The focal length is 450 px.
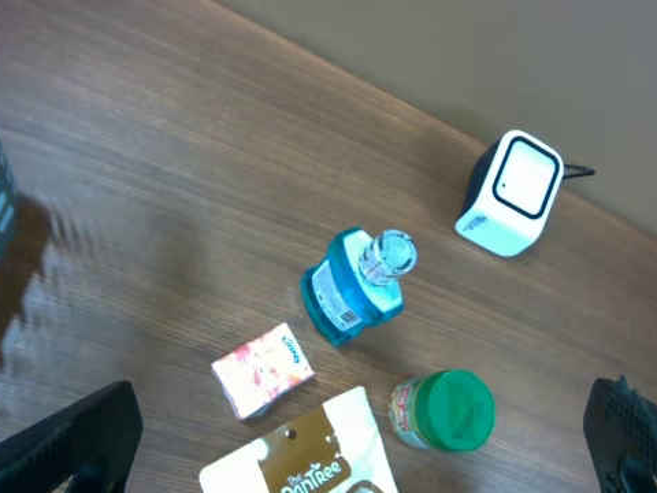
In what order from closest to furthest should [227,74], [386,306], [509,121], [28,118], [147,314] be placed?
[386,306] → [147,314] → [28,118] → [227,74] → [509,121]

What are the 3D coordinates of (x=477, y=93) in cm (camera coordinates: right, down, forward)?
(18.8, -19.3, 54.6)

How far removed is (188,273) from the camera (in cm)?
42.4

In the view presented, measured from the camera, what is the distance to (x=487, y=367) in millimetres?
477

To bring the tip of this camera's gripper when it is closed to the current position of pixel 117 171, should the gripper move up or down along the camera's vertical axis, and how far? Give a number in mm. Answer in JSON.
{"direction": "up", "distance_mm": 105}

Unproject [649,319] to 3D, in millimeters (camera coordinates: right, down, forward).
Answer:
(443, 101, 575)

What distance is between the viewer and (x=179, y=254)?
1.405 feet

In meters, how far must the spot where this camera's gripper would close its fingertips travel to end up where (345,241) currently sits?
0.239

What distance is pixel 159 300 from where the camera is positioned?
0.408 m

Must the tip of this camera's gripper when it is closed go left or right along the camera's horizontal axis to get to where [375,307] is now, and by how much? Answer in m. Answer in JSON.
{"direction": "right", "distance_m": 0.028}

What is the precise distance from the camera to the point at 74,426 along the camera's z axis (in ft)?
0.256

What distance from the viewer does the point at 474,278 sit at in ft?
1.688

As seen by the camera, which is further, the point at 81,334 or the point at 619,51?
the point at 619,51

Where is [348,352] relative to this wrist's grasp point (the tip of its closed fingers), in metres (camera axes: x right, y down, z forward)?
(0.013, 0.071, 0.345)

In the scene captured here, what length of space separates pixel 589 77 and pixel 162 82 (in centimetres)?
47.2

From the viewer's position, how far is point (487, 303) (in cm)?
50.8

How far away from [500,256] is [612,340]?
0.618 feet

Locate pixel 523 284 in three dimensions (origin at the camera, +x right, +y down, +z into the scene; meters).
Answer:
(0.243, 0.047, 0.533)

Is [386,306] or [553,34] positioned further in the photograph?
[553,34]

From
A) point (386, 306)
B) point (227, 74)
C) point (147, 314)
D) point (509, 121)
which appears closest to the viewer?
point (386, 306)

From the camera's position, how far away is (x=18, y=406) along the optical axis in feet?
1.158

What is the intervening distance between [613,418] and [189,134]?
466 mm

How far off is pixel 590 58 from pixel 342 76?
28.8cm

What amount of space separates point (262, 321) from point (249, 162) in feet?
0.564

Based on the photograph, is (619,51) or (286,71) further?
(286,71)

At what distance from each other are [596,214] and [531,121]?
7.26 inches

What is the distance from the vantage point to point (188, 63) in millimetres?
507
